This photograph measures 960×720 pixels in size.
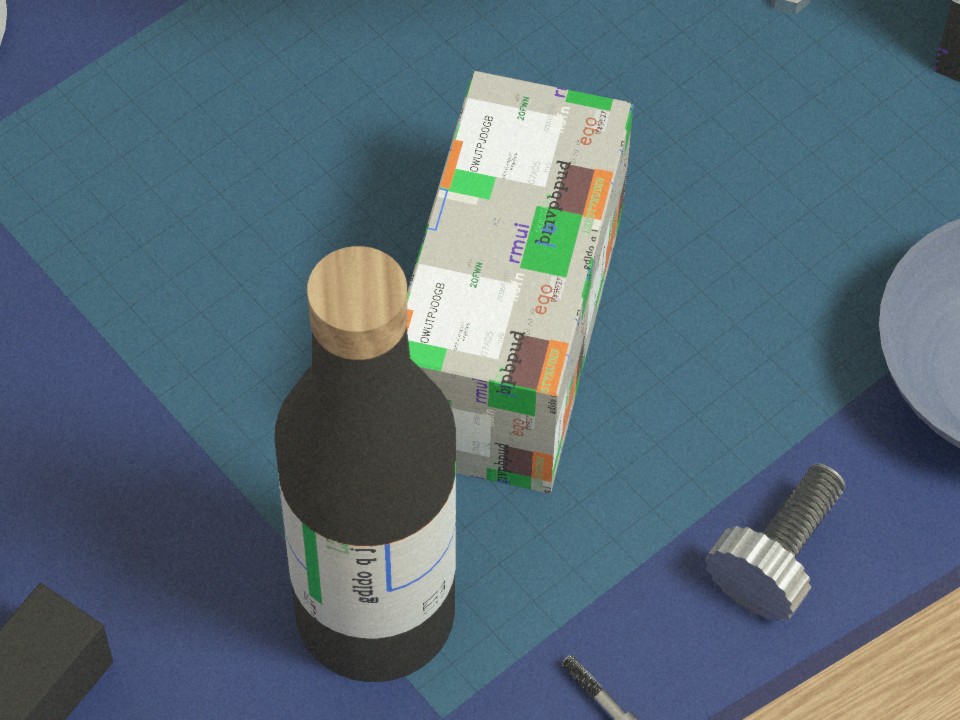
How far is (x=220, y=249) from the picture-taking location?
110.7 cm

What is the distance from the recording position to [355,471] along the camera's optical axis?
0.882m

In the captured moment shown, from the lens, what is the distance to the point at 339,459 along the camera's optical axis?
0.880 meters

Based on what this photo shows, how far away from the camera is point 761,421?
1.070 meters

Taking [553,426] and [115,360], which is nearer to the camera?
[553,426]

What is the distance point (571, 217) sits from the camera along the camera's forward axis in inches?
40.26

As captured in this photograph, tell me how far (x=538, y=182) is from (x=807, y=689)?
105.3 cm

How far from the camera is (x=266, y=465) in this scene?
3.473ft

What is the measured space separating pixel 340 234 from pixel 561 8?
0.477 ft

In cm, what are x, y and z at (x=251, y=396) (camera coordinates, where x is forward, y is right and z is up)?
(107.4, -8.9, -1.4)

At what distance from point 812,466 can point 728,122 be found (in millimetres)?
174

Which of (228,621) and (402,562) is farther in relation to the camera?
(228,621)

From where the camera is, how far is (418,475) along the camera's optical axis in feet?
2.927

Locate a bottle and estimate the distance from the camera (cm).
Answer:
(367, 479), 88.4 cm

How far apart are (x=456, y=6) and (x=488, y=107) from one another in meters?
0.133

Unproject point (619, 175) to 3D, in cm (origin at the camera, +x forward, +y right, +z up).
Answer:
(105.5, 5.3, 7.1)

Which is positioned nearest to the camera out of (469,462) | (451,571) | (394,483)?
(394,483)

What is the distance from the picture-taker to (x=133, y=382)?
1077 millimetres
